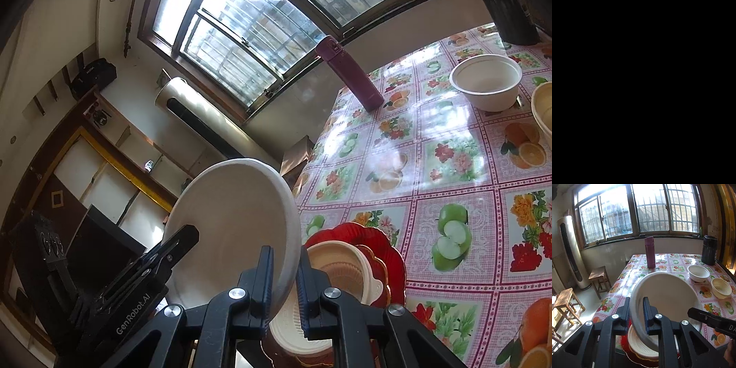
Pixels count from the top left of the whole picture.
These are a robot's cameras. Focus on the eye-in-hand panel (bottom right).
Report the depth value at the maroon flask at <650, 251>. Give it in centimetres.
56.9 cm

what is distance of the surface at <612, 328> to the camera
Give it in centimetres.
5.9 cm

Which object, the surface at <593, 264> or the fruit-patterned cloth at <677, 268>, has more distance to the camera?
the surface at <593, 264>

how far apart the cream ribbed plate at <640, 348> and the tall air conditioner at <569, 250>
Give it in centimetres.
189.4 cm

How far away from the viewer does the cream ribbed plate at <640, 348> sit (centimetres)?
18.6 cm

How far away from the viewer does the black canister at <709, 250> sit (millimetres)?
551 mm

